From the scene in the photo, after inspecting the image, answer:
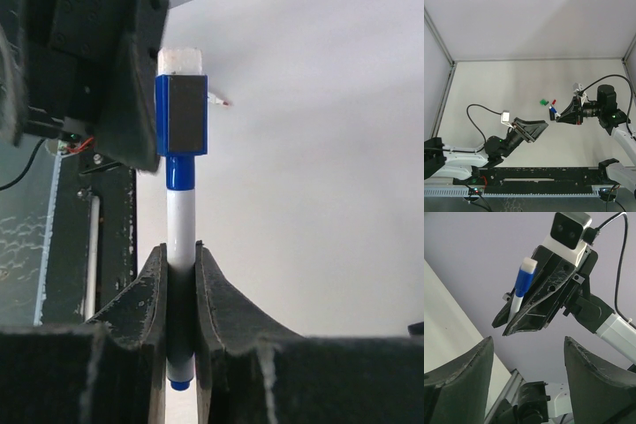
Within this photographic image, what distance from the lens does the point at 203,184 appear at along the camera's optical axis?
18.37 inches

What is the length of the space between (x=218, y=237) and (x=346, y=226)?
133mm

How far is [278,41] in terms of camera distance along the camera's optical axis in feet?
1.830

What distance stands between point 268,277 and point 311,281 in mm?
42

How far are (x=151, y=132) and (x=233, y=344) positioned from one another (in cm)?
13.2

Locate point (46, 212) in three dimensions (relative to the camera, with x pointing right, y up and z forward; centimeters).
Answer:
(-23.1, -0.1, 51.6)

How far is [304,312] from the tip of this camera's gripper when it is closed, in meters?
0.244

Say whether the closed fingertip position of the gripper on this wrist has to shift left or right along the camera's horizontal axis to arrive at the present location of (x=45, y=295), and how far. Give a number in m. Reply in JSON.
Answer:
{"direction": "left", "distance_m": 0.190}

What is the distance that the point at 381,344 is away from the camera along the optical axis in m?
0.035

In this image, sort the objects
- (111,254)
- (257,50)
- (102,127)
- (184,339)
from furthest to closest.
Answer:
(257,50) > (111,254) > (102,127) > (184,339)

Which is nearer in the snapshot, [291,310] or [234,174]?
[291,310]

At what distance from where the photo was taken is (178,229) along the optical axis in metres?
0.116

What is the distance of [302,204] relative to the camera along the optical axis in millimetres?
416

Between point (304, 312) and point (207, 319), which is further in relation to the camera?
point (304, 312)

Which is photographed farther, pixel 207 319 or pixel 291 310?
pixel 291 310

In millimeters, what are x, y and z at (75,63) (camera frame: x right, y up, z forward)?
(-78, 85, 213)

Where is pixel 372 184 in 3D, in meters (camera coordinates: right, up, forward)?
(0.165, 0.029, 0.406)

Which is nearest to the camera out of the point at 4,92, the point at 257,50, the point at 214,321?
the point at 214,321

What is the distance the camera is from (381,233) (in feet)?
1.238

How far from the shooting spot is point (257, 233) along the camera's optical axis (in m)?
0.414

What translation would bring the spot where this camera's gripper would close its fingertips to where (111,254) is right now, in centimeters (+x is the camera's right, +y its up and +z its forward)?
(-11.0, -3.5, 30.4)

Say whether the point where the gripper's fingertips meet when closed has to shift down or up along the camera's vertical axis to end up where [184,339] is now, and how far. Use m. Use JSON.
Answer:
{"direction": "down", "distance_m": 0.021}

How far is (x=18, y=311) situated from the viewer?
1.464ft

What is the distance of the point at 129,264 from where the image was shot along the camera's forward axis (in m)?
0.439

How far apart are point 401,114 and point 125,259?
0.355 metres

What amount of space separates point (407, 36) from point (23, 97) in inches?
19.86

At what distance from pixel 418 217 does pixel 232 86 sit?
0.974 ft
